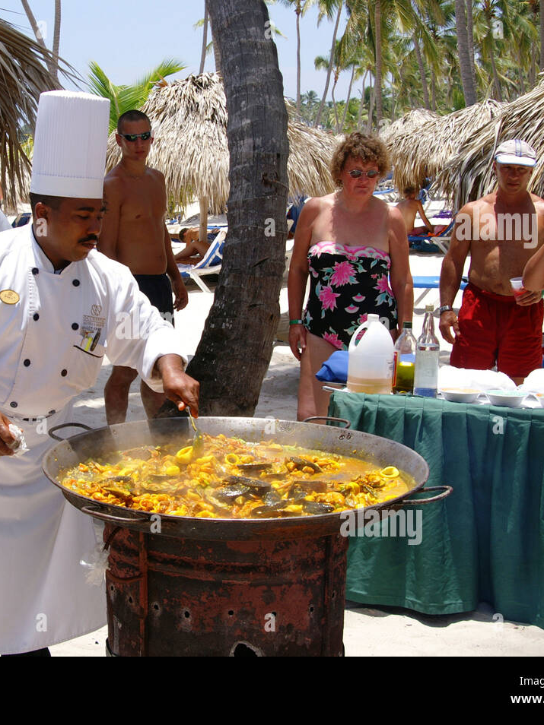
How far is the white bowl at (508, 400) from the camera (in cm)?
376.2
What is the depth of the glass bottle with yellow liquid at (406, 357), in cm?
418.8
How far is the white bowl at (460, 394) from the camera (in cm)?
388.1
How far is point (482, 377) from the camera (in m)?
4.023
